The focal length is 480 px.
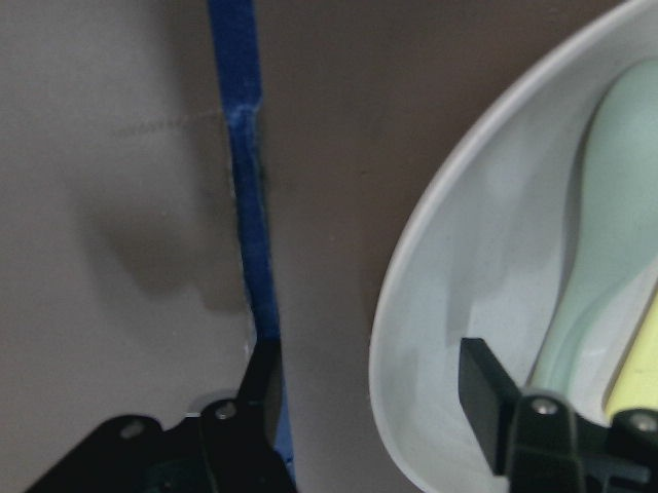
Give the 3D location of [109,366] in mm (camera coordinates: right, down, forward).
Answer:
(-70, 37, 147)

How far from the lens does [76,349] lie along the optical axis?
0.464 feet

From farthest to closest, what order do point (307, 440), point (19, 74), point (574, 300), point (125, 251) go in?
1. point (307, 440)
2. point (574, 300)
3. point (125, 251)
4. point (19, 74)

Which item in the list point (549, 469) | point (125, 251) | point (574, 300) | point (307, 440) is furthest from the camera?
point (307, 440)

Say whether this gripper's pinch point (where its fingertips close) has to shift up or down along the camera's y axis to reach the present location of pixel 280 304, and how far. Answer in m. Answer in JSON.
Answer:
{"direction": "up", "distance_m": 0.020}

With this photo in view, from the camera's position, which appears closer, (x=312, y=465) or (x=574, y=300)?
(x=574, y=300)

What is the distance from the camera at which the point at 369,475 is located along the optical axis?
7.95 inches

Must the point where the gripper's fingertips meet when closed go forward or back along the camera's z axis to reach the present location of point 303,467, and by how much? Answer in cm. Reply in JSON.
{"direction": "forward", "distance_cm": 3.1}

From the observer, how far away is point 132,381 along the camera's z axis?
0.152 m

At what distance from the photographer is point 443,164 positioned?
134 mm

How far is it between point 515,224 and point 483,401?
0.178 ft

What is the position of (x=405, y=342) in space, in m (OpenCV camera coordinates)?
(0.021, 0.030, 0.148)

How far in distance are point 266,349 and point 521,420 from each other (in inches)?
2.82

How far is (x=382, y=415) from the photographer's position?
5.48 inches

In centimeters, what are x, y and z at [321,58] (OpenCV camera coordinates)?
(-0.4, -4.6, 11.7)

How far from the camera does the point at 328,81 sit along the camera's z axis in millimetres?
120

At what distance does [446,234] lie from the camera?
0.140 m

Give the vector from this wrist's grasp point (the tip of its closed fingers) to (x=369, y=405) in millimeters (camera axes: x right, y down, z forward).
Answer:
(1, 22, 21)

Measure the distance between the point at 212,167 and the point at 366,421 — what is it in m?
0.115

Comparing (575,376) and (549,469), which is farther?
(575,376)

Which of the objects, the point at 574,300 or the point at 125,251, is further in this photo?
the point at 574,300

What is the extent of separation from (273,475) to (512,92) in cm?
10.7

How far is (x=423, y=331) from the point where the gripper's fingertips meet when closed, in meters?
0.020

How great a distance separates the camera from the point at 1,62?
103 millimetres

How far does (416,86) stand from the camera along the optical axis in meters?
0.125

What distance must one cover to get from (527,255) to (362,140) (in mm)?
68
